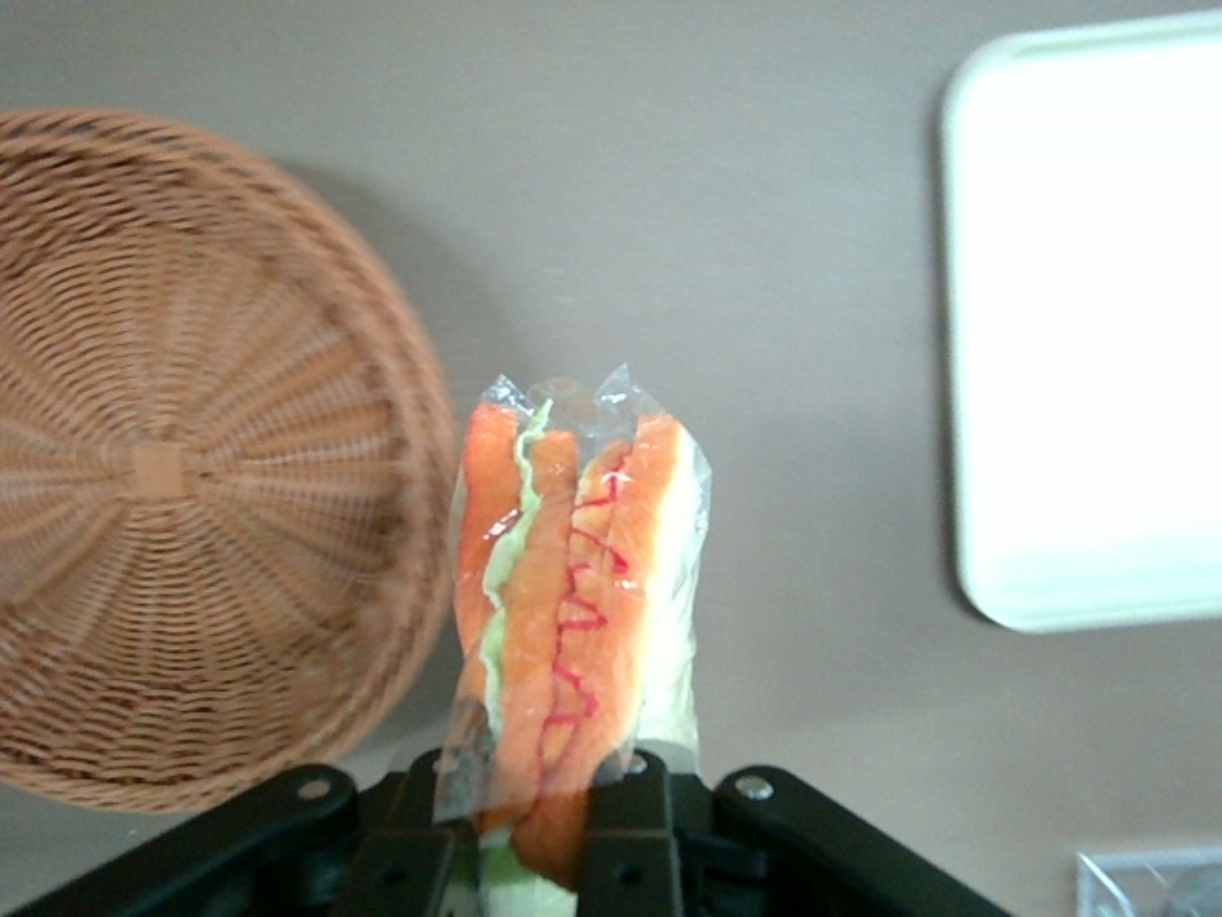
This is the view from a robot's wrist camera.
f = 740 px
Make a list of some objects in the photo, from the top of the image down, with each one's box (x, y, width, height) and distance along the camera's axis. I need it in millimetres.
white plastic tray: [943, 13, 279, 617], 329 mm
brown wicker basket: [0, 111, 454, 701], 336 mm

